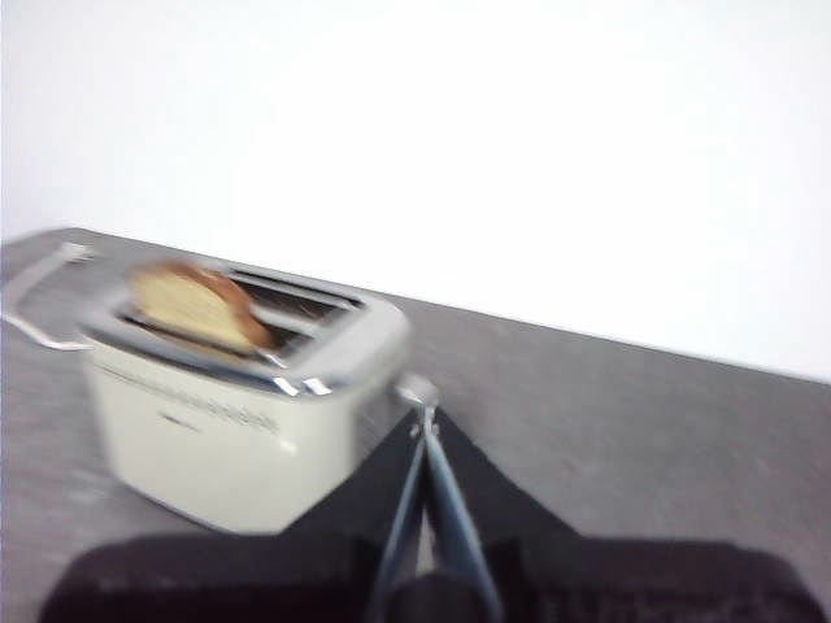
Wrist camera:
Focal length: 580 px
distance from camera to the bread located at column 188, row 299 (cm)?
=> 41.9 centimeters
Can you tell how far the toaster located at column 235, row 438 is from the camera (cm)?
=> 41.5 centimeters
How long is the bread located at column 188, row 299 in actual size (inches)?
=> 4.0 inches
